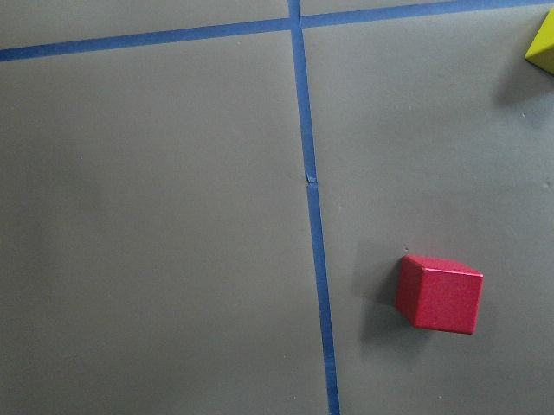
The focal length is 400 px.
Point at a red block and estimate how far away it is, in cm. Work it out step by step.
Location: (439, 290)
Endpoints: (398, 288), (479, 300)
Apparent span = √((479 - 398)² + (300 - 288)²) = 82 px
Physical span ≈ 6.3 cm
Depth = focal length × physical span / apparent span = 400 × 6.3 / 82 = 30.7 cm
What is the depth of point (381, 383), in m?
0.36
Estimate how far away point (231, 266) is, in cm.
35.4
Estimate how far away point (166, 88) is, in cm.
34.1
